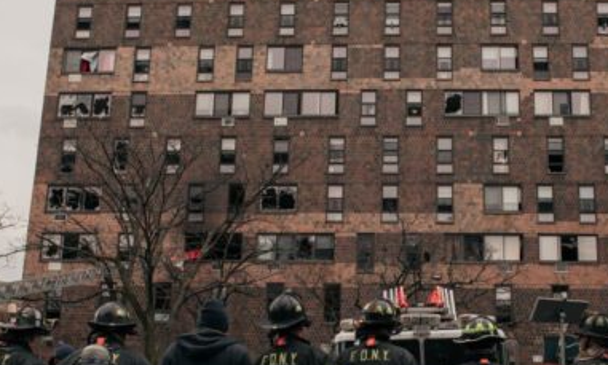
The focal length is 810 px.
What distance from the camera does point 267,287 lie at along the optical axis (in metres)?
41.5

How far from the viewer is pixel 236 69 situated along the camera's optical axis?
45.3 metres

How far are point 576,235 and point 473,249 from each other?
5.38 metres

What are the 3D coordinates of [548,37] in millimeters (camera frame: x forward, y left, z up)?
(43488, -13210, 7889)

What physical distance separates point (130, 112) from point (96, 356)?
39.7 m

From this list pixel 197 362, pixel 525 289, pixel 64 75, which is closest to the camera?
pixel 197 362

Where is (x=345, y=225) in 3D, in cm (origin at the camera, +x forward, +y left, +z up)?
(4191, -215, -222)

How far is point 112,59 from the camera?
46.6m

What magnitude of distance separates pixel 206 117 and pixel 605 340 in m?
38.9

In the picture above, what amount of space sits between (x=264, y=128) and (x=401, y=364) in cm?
3761

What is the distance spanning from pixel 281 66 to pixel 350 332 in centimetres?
3269

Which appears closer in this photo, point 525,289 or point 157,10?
point 525,289

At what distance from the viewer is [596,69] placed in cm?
4256

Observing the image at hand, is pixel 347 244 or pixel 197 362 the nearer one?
pixel 197 362

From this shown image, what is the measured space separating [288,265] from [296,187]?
4.22 meters

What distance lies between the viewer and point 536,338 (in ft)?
127

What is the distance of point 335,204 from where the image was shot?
139 ft

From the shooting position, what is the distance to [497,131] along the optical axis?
4240cm

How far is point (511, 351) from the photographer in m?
13.3

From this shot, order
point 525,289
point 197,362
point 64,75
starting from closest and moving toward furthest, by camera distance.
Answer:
point 197,362 → point 525,289 → point 64,75

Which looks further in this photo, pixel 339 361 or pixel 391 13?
pixel 391 13

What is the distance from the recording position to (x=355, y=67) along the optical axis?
44203 mm

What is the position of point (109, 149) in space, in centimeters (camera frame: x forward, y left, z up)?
(4430, 1010, 170)
